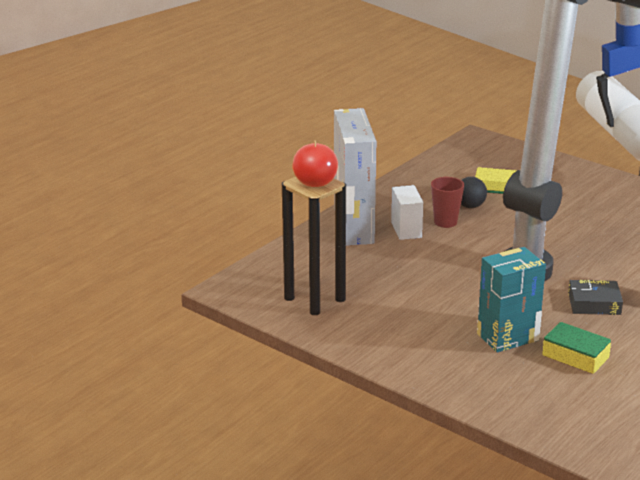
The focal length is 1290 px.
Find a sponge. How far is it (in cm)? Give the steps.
Pixel: (576, 347)
Edge pixels: (546, 336), (607, 358)
Span in the image = √((607 - 546)² + (358 - 336)²) = 65 px
Real span ≈ 10.8 cm
Depth = focal length × real span / span in the image = 1290 × 10.8 / 65 = 214.3 cm
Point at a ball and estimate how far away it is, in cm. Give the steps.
Pixel: (473, 192)
Edge pixels: (473, 207), (474, 177)
Span in the image = √((474 - 473)² + (207 - 177)²) = 30 px
Real span ≈ 6.2 cm
Depth = focal length × real span / span in the image = 1290 × 6.2 / 30 = 266.6 cm
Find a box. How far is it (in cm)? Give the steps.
Pixel: (510, 299)
Edge pixels: (508, 349), (514, 249)
Span in the image = √((514 - 508)² + (349 - 249)²) = 100 px
Real span ≈ 17.4 cm
Depth = focal length × real span / span in the image = 1290 × 17.4 / 100 = 224.5 cm
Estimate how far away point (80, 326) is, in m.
3.84
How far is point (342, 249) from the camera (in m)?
2.33
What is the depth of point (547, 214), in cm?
236.8
